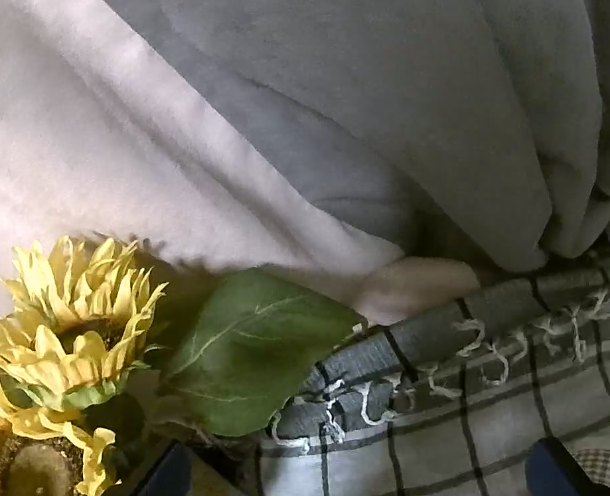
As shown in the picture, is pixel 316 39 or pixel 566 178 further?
pixel 566 178

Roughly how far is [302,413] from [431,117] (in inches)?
9.78

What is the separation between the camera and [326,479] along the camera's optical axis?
0.953ft

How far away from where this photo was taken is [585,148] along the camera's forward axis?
19.8cm

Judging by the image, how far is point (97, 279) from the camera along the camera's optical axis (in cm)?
16.9

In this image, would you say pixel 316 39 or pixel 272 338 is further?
pixel 272 338

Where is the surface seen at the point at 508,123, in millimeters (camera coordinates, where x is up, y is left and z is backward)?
(63, -93, -171)

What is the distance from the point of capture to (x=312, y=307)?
0.688 ft

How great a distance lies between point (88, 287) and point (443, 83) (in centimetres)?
17.2

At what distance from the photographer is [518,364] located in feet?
0.921

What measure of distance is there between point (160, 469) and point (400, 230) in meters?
0.276

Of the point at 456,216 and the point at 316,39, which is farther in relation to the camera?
the point at 456,216

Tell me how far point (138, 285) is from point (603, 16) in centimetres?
27.0

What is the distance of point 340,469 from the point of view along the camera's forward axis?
292 mm

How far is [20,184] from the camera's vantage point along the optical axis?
17.1cm

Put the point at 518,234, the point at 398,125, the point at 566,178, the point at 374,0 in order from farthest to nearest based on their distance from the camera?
the point at 518,234 → the point at 566,178 → the point at 398,125 → the point at 374,0

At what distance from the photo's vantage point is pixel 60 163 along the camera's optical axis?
17.2cm

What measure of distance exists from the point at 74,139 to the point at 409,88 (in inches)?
6.15

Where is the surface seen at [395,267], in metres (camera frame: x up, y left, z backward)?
(-0.016, -0.075, -0.333)

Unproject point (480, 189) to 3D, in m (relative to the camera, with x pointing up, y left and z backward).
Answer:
(0.034, -0.093, -0.205)

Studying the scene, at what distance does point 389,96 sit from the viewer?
0.543 ft

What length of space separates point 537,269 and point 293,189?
0.198m

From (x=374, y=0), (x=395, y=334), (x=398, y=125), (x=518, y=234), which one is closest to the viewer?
(x=374, y=0)
